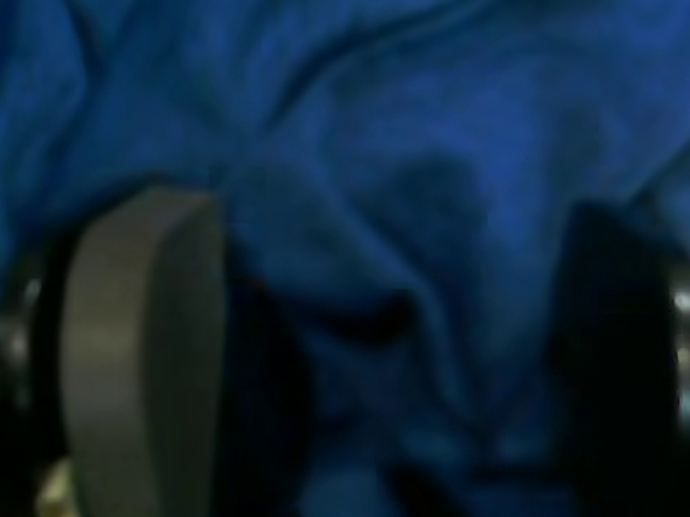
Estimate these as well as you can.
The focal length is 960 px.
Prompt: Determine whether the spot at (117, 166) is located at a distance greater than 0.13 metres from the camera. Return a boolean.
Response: true

